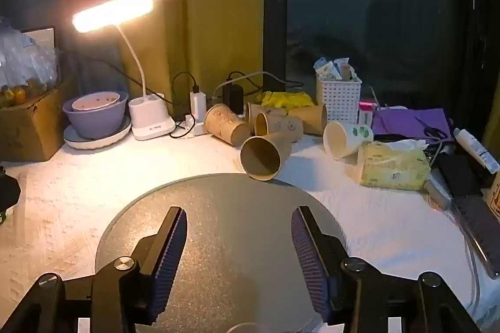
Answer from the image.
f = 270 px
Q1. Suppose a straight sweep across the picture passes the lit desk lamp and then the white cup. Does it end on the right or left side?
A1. right

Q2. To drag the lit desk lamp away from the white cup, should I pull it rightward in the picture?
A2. no

